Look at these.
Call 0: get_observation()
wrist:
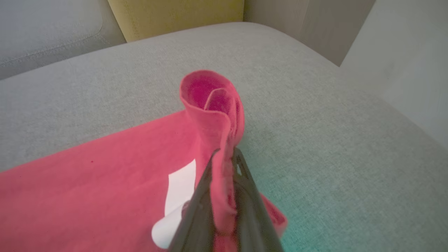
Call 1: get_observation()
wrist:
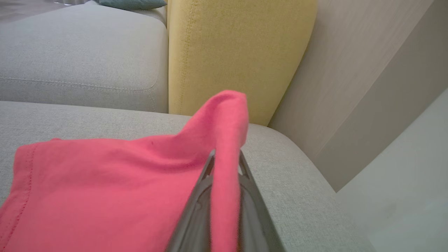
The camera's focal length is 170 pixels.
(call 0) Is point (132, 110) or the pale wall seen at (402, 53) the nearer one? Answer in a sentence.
Out of point (132, 110) and the pale wall seen at (402, 53), closest to the camera is point (132, 110).
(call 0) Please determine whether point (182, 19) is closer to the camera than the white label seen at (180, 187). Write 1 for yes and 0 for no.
0
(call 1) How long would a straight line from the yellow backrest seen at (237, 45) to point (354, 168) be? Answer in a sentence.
The distance of the yellow backrest seen at (237, 45) from point (354, 168) is about 48.5 centimetres.
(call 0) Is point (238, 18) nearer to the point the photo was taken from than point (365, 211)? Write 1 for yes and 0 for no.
0
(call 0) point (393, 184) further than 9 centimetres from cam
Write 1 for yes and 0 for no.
1
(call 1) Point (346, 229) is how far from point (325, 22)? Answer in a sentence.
The direct distance between point (325, 22) and point (346, 229) works out to 43.3 centimetres.
